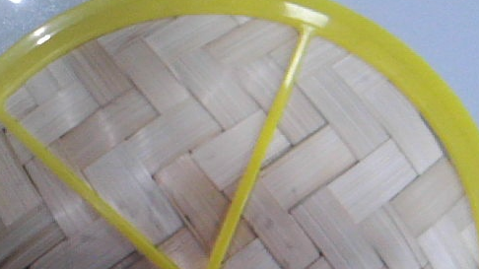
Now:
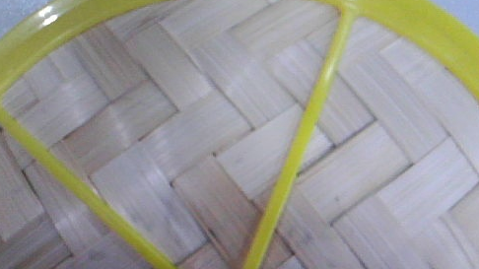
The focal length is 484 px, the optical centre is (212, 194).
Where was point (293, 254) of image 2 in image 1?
[256, 237]
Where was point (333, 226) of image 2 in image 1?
[291, 213]
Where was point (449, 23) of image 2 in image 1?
[392, 42]
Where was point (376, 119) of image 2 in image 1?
[327, 123]
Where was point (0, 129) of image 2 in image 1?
[3, 130]
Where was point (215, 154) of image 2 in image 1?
[191, 151]
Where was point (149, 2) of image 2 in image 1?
[135, 21]
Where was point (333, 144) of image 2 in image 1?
[291, 143]
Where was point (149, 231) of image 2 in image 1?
[133, 217]
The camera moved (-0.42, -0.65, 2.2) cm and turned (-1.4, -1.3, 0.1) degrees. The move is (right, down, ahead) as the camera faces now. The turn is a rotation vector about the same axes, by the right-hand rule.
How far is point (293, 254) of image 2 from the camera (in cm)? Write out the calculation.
In image 1: (256, 237)
Lens distortion: small
Without the rotation = (256, 237) rotated by (1.4, 1.3, -0.1) degrees = (267, 225)
Shift in y = 225 - 254 = -29 px
Pixels from centre = 225 - 194 = 31 px
Depth = (focal length * move down - pixels from centre * move ahead) / shift = (484 * (-0.65) - 31 * 2.2) / (-29) = (-314.6 - 68.2) / (-29) = -382.8 / (-29) = 13.2 cm
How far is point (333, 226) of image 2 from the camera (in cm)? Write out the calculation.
In image 1: (291, 213)
Lens distortion: small
Without the rotation = (291, 213) rotated by (1.4, 1.3, -0.1) degrees = (302, 201)
Shift in x = 302 - 333 = -31 px
Pixels from centre = 302 - 212 = 90 px
Depth = (focal length * move right - pixels from centre * move ahead) / shift = (484 * (-0.42) - 90 * 2.2) / (-31) = (-203.28 - 198) / (-31) = -401.28 / (-31) = 12.9 cm
